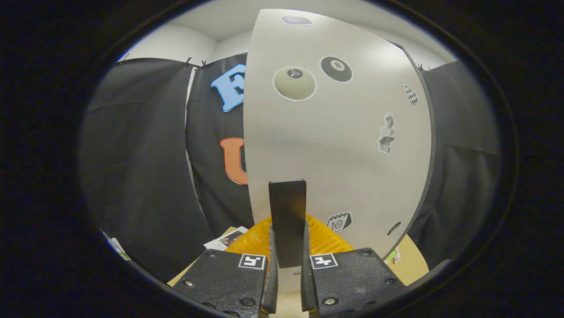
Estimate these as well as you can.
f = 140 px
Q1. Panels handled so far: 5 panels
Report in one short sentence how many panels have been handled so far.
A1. So far, 5 panels have been handled.

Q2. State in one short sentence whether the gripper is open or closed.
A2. The gripper looks closed or nearly closed, with its jaws close together around a dark upright piece.

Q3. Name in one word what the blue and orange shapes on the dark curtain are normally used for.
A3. Decoration

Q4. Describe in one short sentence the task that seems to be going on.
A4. The gripper seems to be working at a large pale panel with stickers on it, perhaps to move or open it.

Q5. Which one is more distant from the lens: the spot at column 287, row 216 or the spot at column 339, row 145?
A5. Comparing the spot at column 287, row 216 with the spot at column 339, row 145, the object at greater depth is the spot at column 339, row 145.

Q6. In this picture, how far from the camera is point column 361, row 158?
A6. The distance from the camera to point column 361, row 158 is 16.5 cm.

